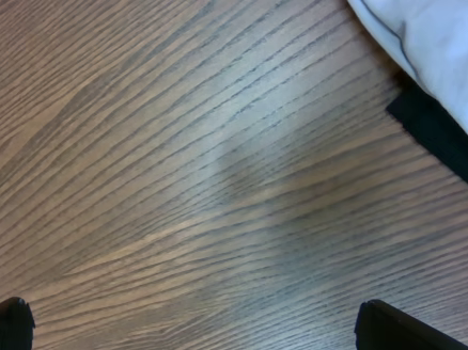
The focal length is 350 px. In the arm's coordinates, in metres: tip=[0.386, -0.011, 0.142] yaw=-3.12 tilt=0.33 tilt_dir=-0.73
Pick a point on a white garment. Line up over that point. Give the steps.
White garment: pixel (461, 43)
Where the gripper would land: (247, 198)
Gap right in the picture ≈ 0.096 m
Gap up in the picture ≈ 0.088 m
Picture right, in the arm's axes = (cos(yaw), sin(yaw)) = (cos(-3.12), sin(-3.12)) = (-1.000, -0.022)
Picture up, in the arm's axes = (-sin(yaw), cos(yaw)) = (0.022, -1.000)
Move = gap right · picture right + gap up · picture up = 0.096 · (-1.000, -0.022) + 0.088 · (0.022, -1.000) = (-0.094, -0.090) m
Goal = tip + move = (0.386, -0.011) + (-0.094, -0.090) = (0.292, -0.101) m
Length of the move = √((-0.094)² + (-0.090)²) = 0.130 m
Lined up before the move (within 0.02 m)? 0.130 ≥ 0.02, so no
